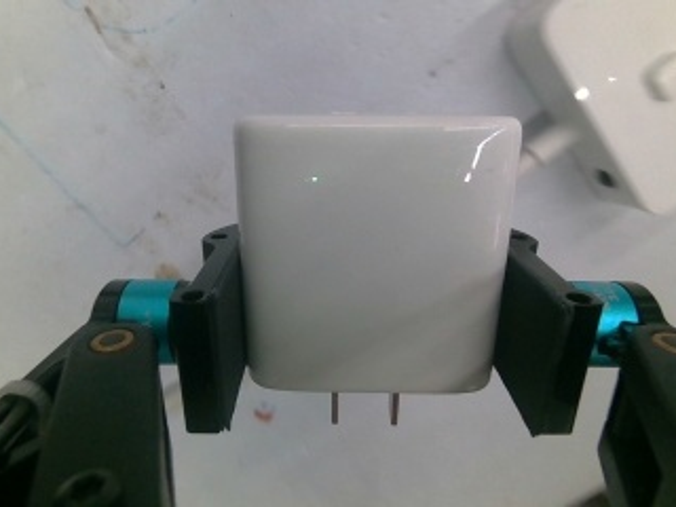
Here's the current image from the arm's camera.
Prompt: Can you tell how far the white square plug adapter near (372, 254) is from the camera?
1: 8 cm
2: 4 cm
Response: 1

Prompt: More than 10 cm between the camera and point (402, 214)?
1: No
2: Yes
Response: 1

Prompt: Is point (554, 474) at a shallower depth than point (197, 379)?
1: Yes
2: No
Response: 2

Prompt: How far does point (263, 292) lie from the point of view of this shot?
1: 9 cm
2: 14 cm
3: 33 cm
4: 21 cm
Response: 1

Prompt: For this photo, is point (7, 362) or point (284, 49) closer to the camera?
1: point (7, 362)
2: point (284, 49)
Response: 2

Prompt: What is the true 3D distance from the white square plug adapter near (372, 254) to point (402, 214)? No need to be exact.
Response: 1 cm

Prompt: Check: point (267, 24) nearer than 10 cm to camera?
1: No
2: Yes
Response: 1

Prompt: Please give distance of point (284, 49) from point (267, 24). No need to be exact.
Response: 1 cm

